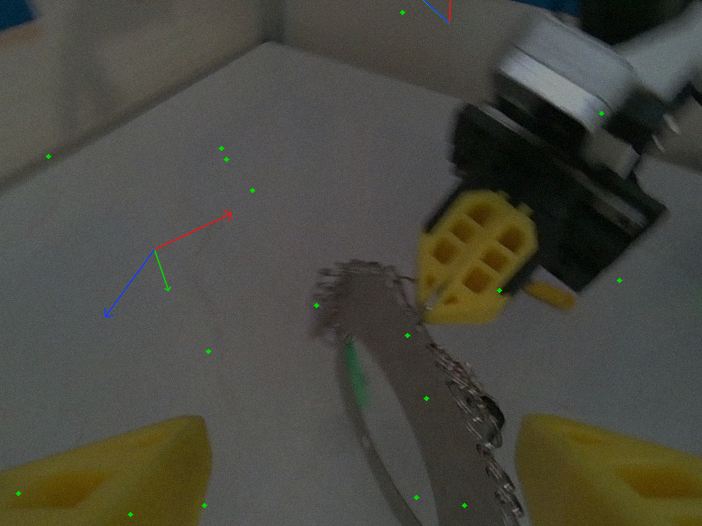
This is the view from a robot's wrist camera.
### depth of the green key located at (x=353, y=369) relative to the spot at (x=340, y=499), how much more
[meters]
0.062m

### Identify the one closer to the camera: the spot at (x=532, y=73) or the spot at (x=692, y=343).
The spot at (x=532, y=73)

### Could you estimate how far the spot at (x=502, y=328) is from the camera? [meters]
0.408m

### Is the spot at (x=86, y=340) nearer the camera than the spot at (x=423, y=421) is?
No

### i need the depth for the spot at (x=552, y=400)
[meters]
0.363m

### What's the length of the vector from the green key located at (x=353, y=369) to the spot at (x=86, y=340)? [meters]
0.221m

